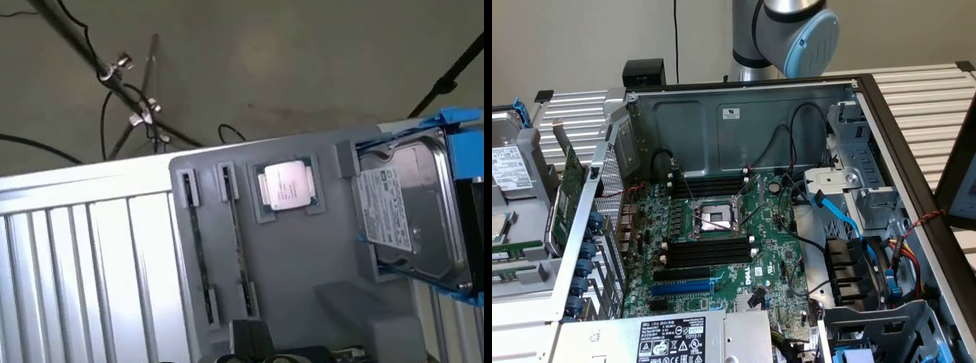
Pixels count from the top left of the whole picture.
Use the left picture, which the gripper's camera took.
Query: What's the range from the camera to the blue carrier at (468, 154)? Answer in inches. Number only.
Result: 8.9
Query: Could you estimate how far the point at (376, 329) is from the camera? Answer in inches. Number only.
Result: 9.2
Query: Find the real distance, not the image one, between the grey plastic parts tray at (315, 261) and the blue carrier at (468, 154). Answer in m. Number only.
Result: 0.180
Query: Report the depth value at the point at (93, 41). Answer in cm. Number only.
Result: 121.6
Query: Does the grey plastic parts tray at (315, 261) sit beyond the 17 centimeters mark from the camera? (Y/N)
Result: Y
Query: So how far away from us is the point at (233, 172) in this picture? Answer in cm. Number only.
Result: 34.6
